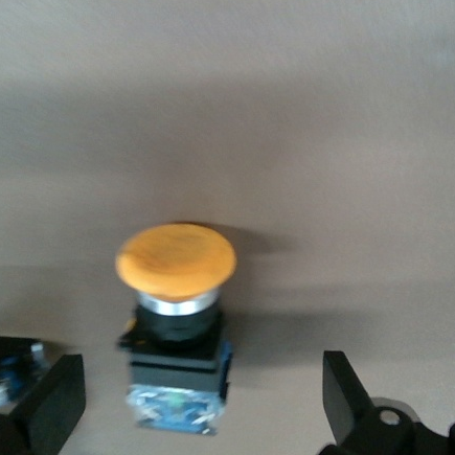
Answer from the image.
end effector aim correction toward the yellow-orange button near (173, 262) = left 1 cm, up 5 cm
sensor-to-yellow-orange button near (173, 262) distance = 13 cm
